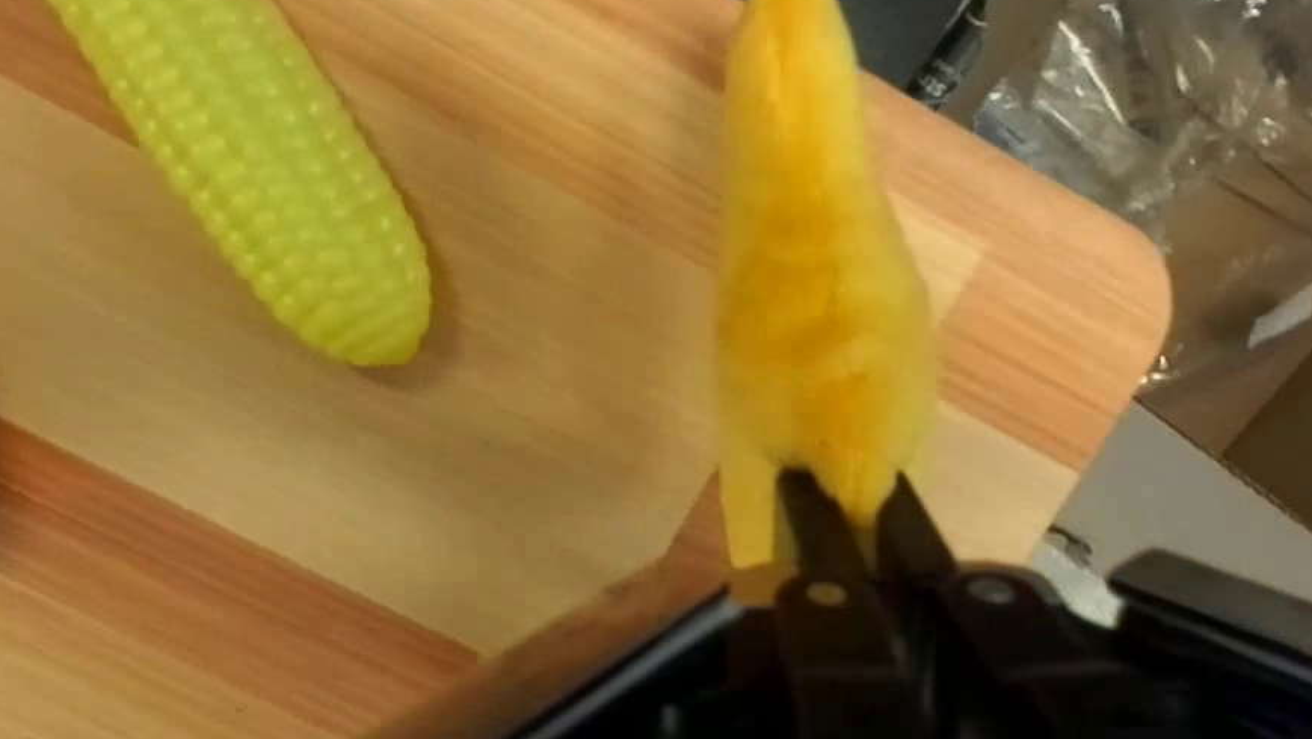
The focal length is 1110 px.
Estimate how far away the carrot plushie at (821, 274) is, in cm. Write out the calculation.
Real size ≈ 3.1 cm
Edges: (717, 274), (921, 274)
Size in the image = 921 − 717 = 204 px
Depth = focal length × real size / size in the image = 1110 × 3.1 / 204 = 16.9 cm
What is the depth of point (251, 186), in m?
0.18
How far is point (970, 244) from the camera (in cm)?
21.1
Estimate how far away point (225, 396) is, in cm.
21.6
